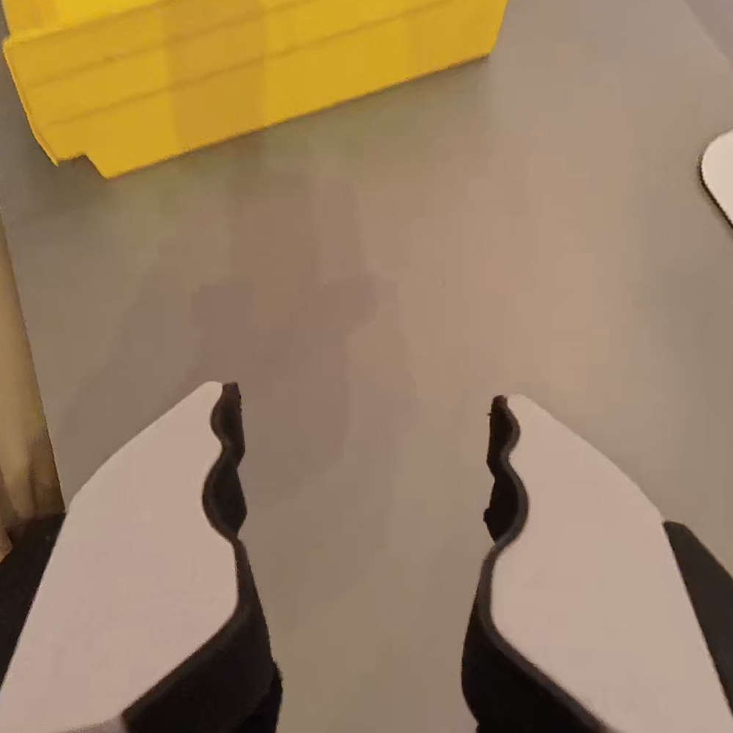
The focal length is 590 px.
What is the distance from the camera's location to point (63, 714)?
0.058m

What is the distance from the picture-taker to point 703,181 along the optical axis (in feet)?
1.216

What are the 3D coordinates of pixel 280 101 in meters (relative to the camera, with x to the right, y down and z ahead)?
(-0.053, -0.157, 0.385)

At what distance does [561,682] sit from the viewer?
0.204 ft

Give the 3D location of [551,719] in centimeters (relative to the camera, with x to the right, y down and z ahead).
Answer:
(2.1, 4.0, 6.1)

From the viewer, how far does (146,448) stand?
0.102 m

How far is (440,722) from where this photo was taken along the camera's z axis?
0.253 metres

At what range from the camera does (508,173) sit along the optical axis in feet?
1.250

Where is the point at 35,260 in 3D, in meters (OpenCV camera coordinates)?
(-0.200, -0.060, 0.366)

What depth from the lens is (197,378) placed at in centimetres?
33.1

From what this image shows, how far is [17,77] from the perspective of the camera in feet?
1.012

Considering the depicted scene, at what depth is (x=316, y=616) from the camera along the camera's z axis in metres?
0.275
